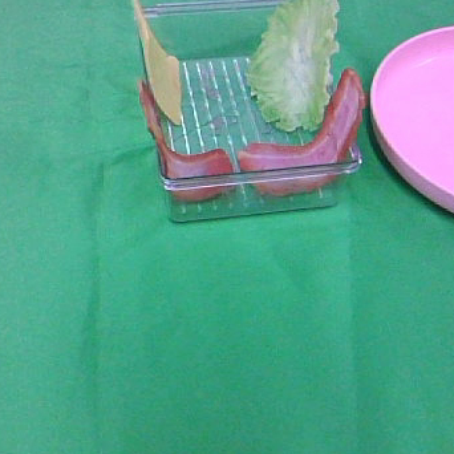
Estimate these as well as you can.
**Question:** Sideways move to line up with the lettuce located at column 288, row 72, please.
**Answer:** Right by 2.4 inches.

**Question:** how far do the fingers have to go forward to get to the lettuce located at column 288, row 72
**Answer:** About 15.4 inches.

